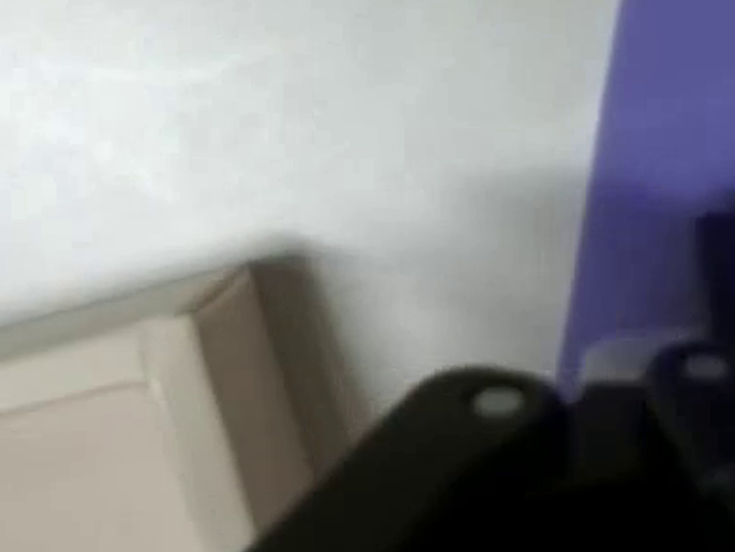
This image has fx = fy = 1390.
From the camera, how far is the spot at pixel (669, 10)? approx. 16.6 centimetres
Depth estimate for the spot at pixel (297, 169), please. approx. 17.9 centimetres
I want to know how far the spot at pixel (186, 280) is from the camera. approx. 18.3 centimetres
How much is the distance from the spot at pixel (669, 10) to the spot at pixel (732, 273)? approx. 3.9 centimetres
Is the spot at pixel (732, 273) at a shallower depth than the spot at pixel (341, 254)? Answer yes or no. yes
